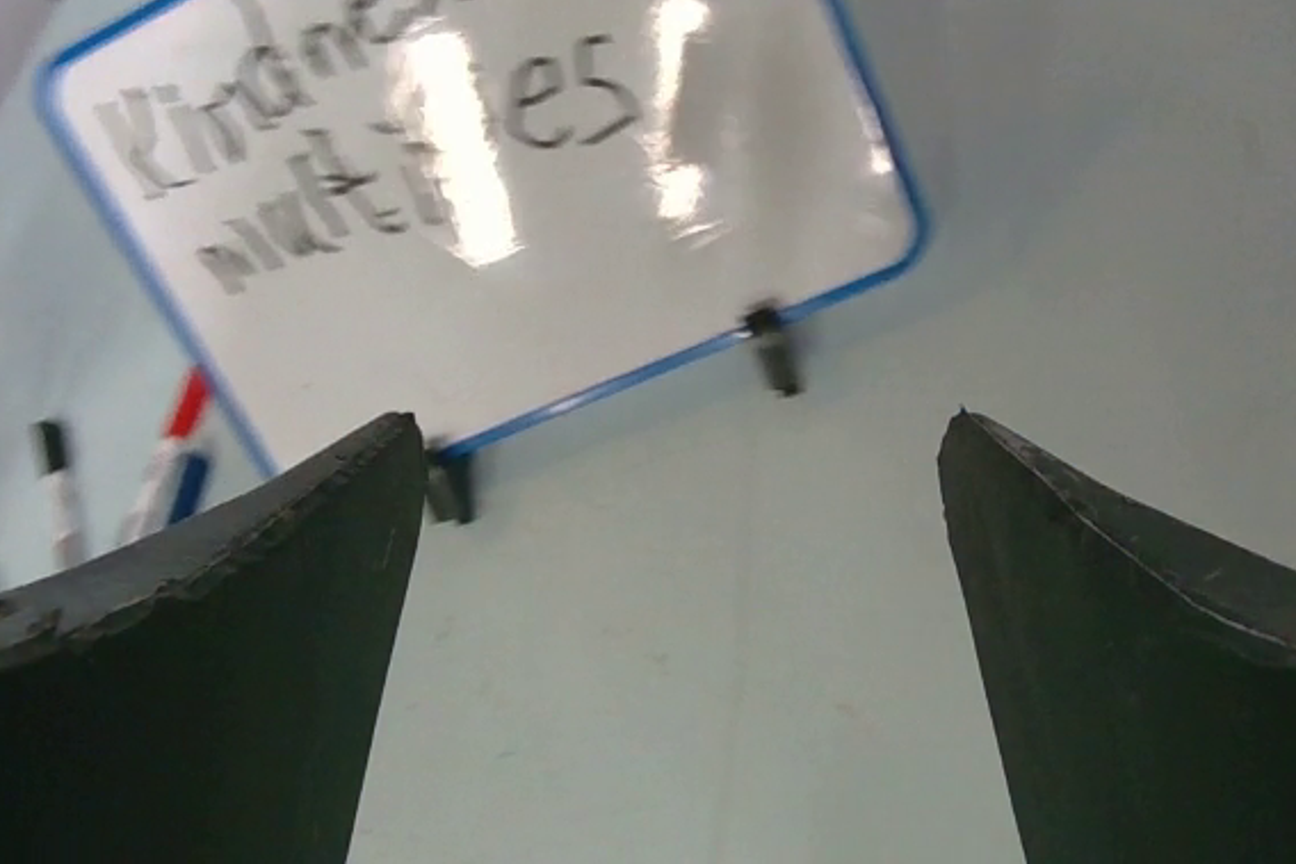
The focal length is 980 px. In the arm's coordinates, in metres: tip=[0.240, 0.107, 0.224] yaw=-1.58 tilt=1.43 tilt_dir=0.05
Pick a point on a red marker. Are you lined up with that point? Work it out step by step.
Red marker: at (158, 477)
Going straight down, the gripper lands at: (940, 683)
Gap right in the image ≈ -0.373 m
Gap up in the image ≈ 0.122 m
Image right, in the arm's axes = (cos(yaw), sin(yaw)) = (cos(-1.58), sin(-1.58)) = (-0.009, -1.000)
Image up, in the arm's axes = (-sin(yaw), cos(yaw)) = (1.000, -0.009)
Move = gap right * image right + gap up * image up = -0.373 * (-0.009, -1.000) + 0.122 * (1.000, -0.009) = (0.125, 0.372) m
Target = tip + move = (0.240, 0.107) + (0.125, 0.372) = (0.365, 0.479) m
Distance to move = sqrt(0.125^2 + 0.372^2) = 0.392 m
Lined up (within 0.02 m)? 0.392 >= 0.02, so no
